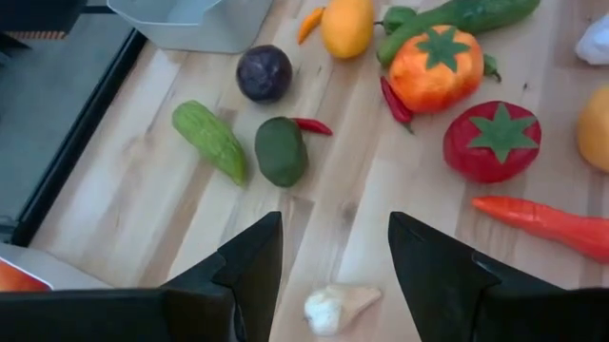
From the camera's view, does putting your hand on the left side of the light green cucumber and pushing move the light green cucumber toward the carrot? -> yes
If the robot grabbed the orange tomato seen at (435, 68) when it meant to grab the carrot, did it err to the right or left? -> left
If a photographer sorted just the red tomato seen at (491, 140) and the purple round into near and far layers, would the purple round go in the foreground or the background? -> the background
Would the red tomato seen at (491, 140) be left of centre in a horizontally flipped copy of this image? -> yes
If the two were slid sideways, each keeping its distance from the camera, until they overlapped in the picture, which of the red tomato seen at (491, 140) or the purple round would be on top? -> the red tomato
Looking at this photo, which side of the light green cucumber holds the red tomato seen at (491, 140), right or left? -> right
